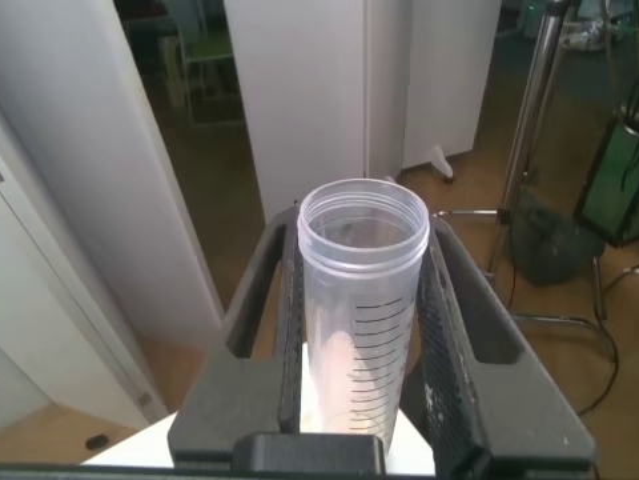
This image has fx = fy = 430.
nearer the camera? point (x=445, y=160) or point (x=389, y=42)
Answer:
Point (x=389, y=42).
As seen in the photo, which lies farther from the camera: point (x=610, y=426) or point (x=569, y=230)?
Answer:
Point (x=569, y=230).
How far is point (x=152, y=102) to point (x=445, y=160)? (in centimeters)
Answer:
Roughly 188 centimeters.
